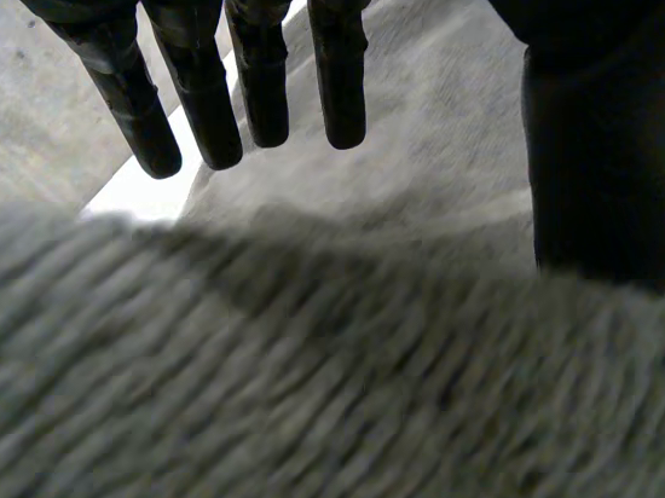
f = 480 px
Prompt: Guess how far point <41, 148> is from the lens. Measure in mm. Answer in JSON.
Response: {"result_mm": 542}

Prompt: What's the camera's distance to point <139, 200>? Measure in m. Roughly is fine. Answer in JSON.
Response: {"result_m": 0.50}

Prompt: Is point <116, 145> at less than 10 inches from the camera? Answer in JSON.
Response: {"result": false}

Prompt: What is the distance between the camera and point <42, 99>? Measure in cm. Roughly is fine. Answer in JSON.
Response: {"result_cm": 54}

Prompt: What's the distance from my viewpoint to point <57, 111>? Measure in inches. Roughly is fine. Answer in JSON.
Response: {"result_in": 22}

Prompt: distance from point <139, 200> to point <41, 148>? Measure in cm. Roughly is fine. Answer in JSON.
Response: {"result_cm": 15}

